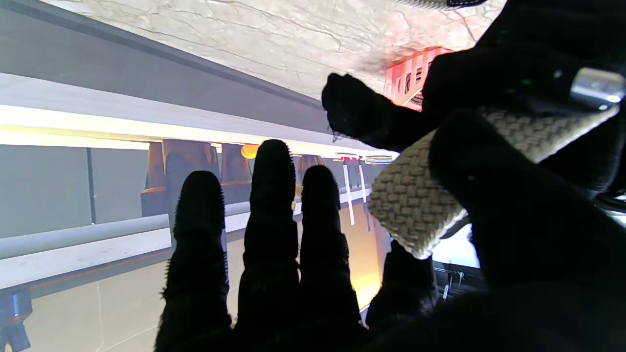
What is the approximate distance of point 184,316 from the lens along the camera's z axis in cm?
9.0

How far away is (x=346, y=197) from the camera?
0.825 metres

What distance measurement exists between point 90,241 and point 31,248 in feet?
0.153

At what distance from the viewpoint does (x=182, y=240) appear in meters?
0.107

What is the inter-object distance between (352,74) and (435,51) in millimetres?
151

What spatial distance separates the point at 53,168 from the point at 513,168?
1.244ft

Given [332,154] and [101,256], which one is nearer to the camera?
[101,256]

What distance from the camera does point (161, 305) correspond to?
346 mm

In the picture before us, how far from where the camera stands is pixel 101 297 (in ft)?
0.968

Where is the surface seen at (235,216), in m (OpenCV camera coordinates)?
(-0.131, 0.069, 0.457)

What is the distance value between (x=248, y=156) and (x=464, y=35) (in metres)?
0.377

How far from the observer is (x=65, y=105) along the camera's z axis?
28.5cm

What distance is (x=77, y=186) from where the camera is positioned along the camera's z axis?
287 mm

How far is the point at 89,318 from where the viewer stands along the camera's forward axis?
284mm

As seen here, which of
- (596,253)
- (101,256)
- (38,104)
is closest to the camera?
(596,253)

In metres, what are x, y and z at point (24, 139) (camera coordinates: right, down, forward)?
(-0.282, -0.036, 0.256)

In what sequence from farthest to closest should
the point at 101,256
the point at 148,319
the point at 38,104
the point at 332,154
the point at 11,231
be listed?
the point at 332,154 > the point at 148,319 > the point at 101,256 > the point at 38,104 > the point at 11,231

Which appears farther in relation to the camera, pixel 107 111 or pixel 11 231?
pixel 107 111

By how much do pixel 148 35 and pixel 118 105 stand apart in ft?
0.343

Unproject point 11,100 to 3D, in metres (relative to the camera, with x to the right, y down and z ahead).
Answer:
(-0.290, -0.072, 0.250)

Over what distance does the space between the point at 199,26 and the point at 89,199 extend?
0.238 m

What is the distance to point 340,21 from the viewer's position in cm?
30.4

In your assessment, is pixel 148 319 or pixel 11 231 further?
pixel 148 319
